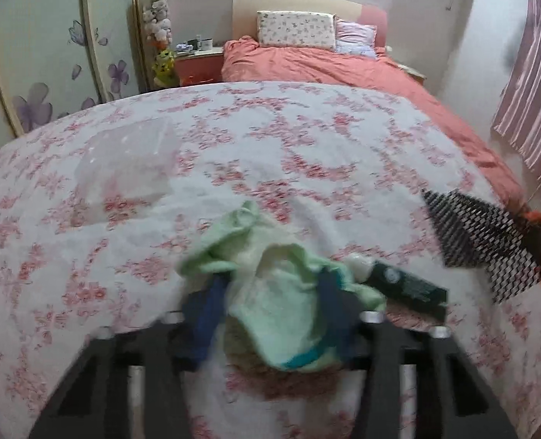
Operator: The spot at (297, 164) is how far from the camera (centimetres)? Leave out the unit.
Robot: 19.6
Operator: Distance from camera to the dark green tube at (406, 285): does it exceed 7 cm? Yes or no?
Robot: yes
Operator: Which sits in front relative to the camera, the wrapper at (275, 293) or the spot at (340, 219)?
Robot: wrapper at (275, 293)
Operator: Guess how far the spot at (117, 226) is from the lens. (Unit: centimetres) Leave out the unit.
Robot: 14.7
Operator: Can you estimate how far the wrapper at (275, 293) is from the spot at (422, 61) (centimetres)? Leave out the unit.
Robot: 312.7
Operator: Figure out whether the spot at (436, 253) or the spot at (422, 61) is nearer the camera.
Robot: spot at (436, 253)
